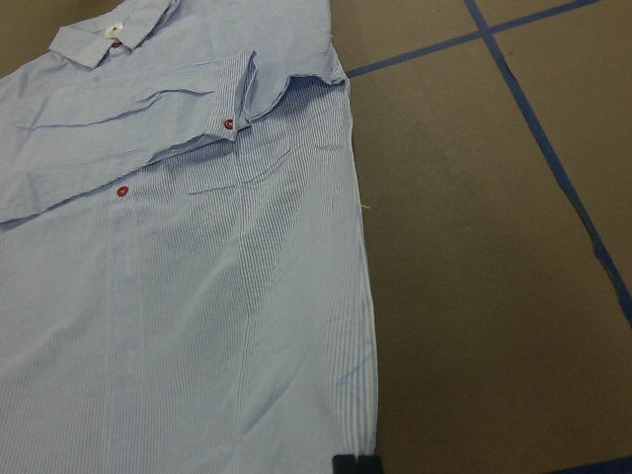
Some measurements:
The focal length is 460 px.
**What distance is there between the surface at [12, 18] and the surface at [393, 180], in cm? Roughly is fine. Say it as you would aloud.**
sixty-seven centimetres

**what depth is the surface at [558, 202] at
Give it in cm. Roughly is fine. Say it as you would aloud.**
thirty-eight centimetres

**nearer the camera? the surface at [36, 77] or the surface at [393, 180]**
the surface at [393, 180]

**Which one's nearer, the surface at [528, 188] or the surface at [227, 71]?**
the surface at [528, 188]

